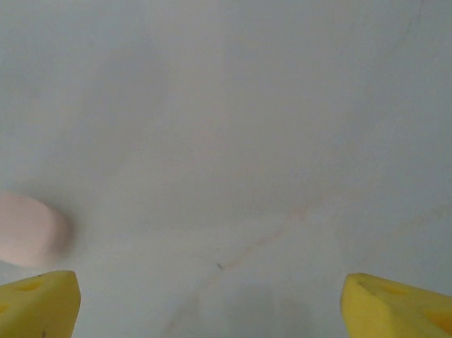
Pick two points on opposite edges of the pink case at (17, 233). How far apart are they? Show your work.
Physical size ≈ 4.1 cm
Opposite edges: (7, 262), (31, 198)
Size in the image = sqrt((31 - 7)^2 + (262 - 198)^2) = 68 px
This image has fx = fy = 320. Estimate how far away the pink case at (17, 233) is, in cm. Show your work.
Depth = focal length * physical size / size in the image = 320 * 4.1 / 68 = 19.3 cm
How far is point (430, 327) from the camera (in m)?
0.06
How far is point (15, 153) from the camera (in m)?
0.24
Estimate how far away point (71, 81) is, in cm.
26.3
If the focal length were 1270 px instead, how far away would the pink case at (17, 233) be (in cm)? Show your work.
Depth = focal length * physical size / size in the image = 1270 * 4.1 / 68 = 76.6 cm
